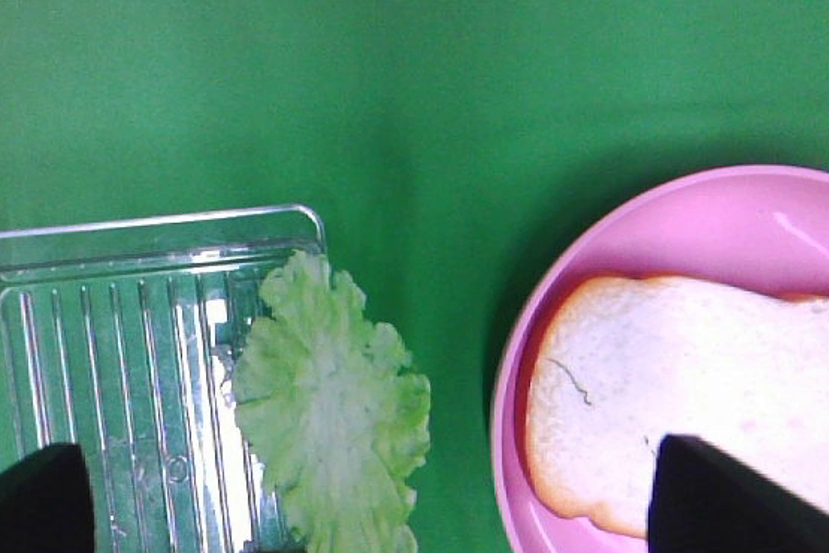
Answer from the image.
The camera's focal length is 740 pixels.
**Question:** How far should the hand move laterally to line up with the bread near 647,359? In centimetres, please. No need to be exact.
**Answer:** 11 cm right

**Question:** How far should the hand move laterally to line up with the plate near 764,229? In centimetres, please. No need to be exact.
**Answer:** 16 cm right

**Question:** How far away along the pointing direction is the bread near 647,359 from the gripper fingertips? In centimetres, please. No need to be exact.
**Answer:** about 15 cm

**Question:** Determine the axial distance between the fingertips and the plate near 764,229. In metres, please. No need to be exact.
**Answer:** about 0.18 m

